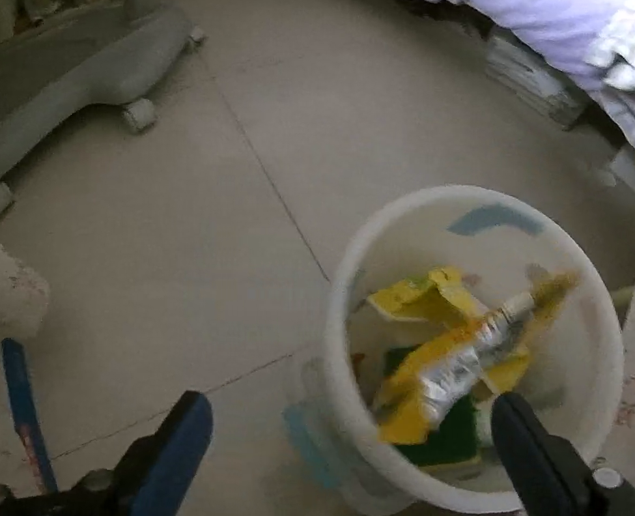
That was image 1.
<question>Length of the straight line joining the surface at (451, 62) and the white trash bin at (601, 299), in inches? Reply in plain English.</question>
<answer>Looks like 33.6 inches.</answer>
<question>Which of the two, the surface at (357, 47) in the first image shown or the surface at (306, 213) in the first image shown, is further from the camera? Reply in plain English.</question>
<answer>My answer is the surface at (357, 47) in the first image shown.</answer>
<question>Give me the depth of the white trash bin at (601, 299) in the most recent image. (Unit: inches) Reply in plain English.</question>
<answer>Maybe 8.2 inches.</answer>
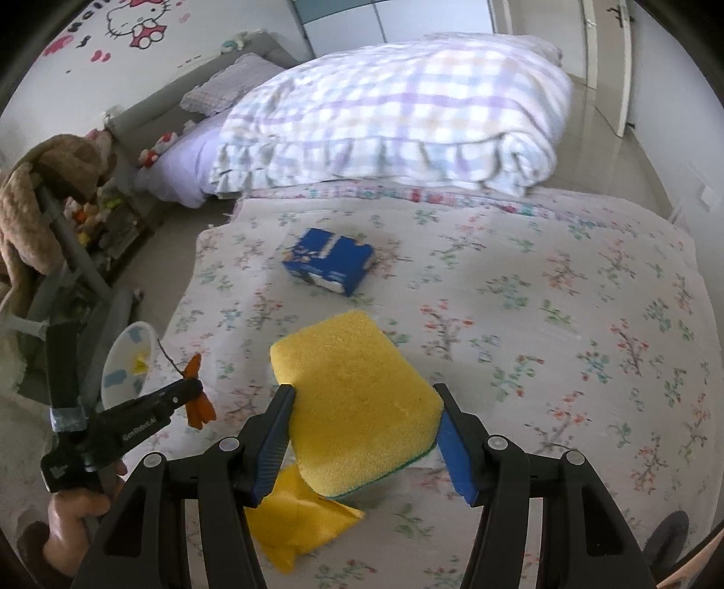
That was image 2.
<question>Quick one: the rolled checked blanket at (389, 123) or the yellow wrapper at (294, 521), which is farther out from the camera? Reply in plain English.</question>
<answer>The rolled checked blanket is deeper.</answer>
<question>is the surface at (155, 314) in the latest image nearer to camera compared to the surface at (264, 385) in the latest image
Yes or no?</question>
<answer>no</answer>
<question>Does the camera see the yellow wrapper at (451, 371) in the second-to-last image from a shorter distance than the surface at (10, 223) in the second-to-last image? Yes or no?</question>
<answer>yes</answer>
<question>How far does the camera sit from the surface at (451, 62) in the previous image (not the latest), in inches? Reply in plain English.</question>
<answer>Its depth is about 34.5 inches.</answer>
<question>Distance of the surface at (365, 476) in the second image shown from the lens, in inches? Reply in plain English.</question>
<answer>Close to 3.7 inches.</answer>
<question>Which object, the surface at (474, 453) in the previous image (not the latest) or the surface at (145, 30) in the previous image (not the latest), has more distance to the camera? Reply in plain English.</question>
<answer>That's the surface at (145, 30) in the previous image (not the latest).</answer>
